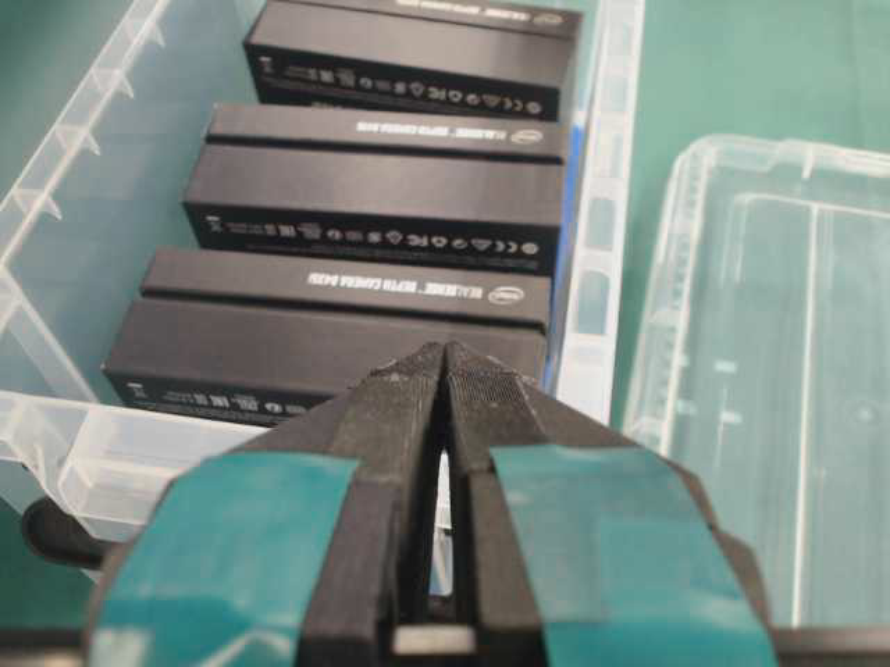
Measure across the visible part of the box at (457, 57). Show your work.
True size ~ 14.5 cm
Edge pixels: (245, 45), (572, 64)
Size in pixels = sqrt((572 - 245)**2 + (64 - 45)**2) = 328 px
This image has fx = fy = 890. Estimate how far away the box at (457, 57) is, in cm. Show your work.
Distance from the camera = focal length * true size / size in pixels = 890 * 14.5 / 328 = 39.3 cm
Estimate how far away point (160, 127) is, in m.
0.345
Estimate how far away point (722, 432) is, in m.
0.402
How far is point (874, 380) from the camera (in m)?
0.415
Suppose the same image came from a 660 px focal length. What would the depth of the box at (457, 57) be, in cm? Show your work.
Distance from the camera = focal length * true size / size in pixels = 660 * 14.5 / 328 = 29.2 cm
